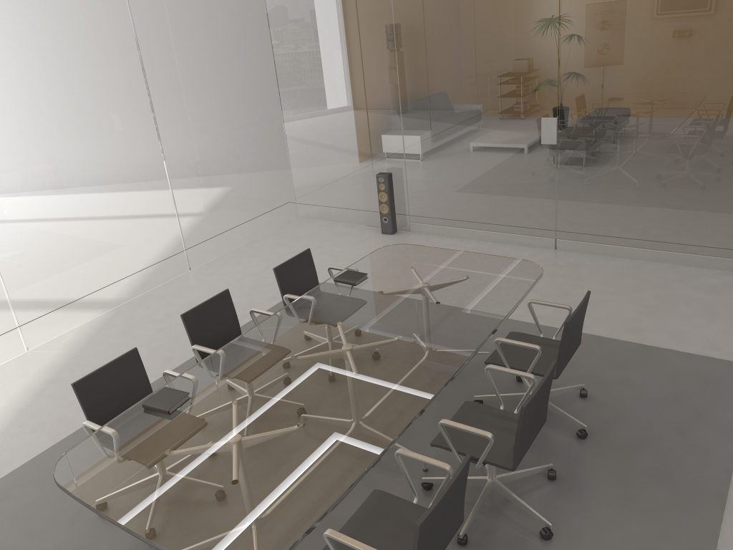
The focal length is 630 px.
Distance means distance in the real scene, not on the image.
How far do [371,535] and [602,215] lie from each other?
171 inches

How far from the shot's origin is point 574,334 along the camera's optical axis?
3670 millimetres

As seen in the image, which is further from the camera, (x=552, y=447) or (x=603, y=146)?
(x=603, y=146)

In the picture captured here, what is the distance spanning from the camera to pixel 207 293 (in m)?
6.32

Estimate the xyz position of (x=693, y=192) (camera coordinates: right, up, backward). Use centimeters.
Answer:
(284, 72, -552)

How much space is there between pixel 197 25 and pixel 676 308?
532 centimetres

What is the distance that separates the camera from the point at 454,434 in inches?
128

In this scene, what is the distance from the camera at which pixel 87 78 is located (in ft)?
18.6

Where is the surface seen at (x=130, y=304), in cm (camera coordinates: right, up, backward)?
(-234, -29, -629)

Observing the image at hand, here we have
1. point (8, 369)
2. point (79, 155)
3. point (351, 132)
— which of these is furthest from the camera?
point (351, 132)

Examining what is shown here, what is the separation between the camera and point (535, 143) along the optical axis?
614 cm

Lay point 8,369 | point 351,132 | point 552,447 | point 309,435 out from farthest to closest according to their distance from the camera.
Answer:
point 351,132
point 8,369
point 552,447
point 309,435

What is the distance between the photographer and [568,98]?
581 centimetres

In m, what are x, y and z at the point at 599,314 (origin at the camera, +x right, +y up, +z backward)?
(1.88, -0.32, -5.13)

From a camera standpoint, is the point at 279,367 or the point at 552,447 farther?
the point at 552,447

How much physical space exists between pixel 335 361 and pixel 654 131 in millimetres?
3772

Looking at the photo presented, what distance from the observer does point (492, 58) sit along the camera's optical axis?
6.05 metres

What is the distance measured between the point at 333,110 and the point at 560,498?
5229 millimetres

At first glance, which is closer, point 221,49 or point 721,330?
point 721,330

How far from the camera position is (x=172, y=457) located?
9.33 ft

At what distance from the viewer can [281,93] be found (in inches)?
302

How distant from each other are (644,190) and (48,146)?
527 cm

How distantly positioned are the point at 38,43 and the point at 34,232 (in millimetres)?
1574
